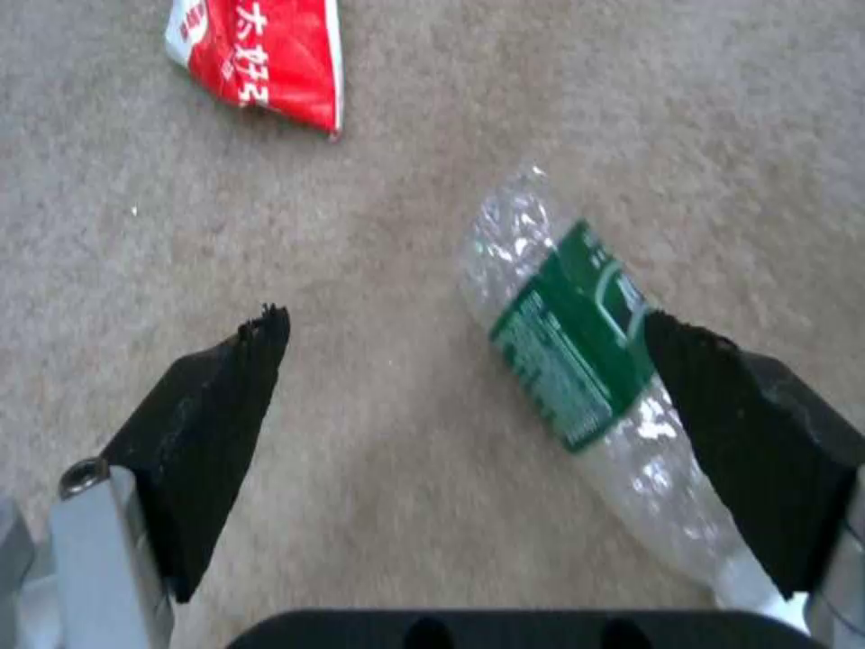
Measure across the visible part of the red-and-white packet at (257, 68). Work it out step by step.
Actual span ~ 8.4 cm
Opposite edges: (186, 68), (343, 68)
Span in pixels = 343 - 186 = 157 px
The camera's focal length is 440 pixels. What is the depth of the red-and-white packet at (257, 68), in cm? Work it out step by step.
Depth = focal length * actual span / span in pixels = 440 * 8.4 / 157 = 23.5 cm
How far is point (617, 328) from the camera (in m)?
0.17
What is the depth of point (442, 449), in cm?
21.5
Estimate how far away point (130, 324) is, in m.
0.23
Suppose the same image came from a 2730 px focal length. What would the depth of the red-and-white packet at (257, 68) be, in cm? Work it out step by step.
Depth = focal length * actual span / span in pixels = 2730 * 8.4 / 157 = 146.1 cm
